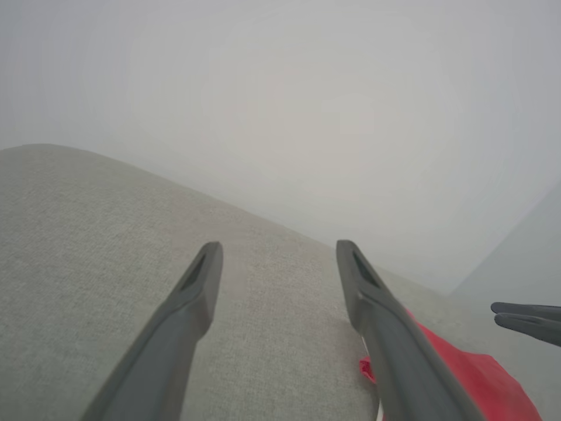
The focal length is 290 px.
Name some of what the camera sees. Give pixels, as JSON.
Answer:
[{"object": "garment", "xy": [471, 374]}]

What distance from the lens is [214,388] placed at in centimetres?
19.6

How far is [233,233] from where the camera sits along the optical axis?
0.334 meters

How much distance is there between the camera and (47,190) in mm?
289

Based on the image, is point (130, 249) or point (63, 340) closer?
point (63, 340)

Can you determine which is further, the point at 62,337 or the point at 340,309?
the point at 340,309

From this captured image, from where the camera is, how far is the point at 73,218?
0.879 ft

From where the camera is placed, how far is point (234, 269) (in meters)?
0.287

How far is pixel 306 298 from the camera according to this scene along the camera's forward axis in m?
0.292

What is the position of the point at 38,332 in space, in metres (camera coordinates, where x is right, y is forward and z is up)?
(-0.156, 0.181, -0.079)

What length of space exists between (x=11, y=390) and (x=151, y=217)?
7.06 inches

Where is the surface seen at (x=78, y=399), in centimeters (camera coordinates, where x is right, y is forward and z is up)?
(-11.7, 16.3, -10.9)

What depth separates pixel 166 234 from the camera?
29.3cm

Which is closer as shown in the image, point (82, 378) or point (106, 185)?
point (82, 378)

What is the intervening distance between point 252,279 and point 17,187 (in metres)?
0.251

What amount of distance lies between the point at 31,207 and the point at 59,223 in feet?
0.113

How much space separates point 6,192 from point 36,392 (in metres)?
0.205

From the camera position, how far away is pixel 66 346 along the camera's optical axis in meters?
0.181
